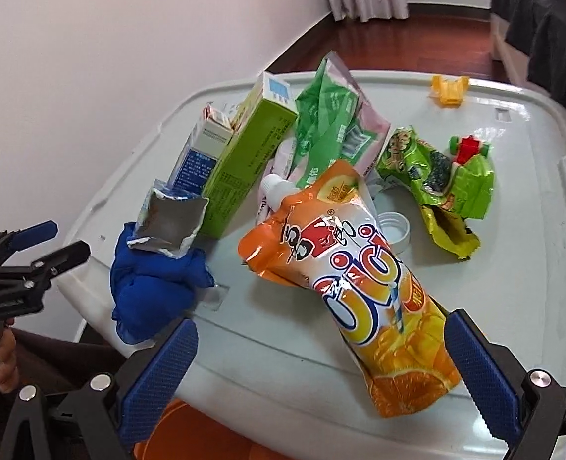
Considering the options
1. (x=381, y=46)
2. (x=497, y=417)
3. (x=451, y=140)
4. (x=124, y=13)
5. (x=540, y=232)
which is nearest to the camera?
(x=497, y=417)

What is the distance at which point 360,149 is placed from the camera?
247mm

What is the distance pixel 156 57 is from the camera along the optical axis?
733 mm

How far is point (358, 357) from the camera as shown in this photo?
0.145 m

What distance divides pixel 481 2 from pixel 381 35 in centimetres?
80.9

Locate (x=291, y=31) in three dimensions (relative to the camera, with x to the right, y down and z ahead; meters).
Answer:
(0.016, -1.014, 1.315)

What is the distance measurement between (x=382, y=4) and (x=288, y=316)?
79.43 inches

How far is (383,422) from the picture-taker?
0.155 metres

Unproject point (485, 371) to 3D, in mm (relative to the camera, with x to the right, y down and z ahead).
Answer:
(59, 43, 69)

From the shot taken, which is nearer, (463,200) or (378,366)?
(378,366)

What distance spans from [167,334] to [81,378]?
398 mm

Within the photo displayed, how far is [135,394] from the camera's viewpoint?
0.067 meters

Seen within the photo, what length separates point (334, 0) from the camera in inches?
60.12

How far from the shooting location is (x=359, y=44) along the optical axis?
4.502ft

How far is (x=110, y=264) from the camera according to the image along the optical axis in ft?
1.080

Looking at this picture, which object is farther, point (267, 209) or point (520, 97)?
point (520, 97)

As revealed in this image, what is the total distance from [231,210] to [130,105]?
0.671m
